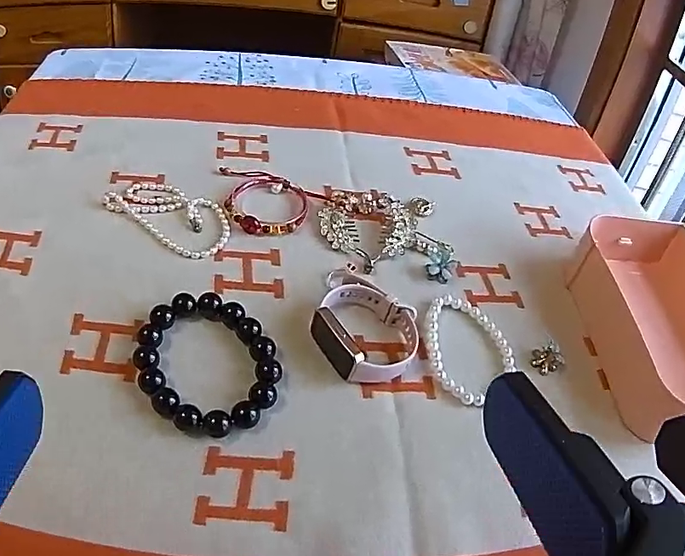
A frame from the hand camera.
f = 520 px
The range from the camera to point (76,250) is 0.33 meters.
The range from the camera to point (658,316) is 0.39 meters.
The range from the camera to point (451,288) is 0.37 meters.
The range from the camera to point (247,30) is 1.06 meters.
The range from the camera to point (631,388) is 0.31 meters.
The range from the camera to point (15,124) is 0.41 meters.
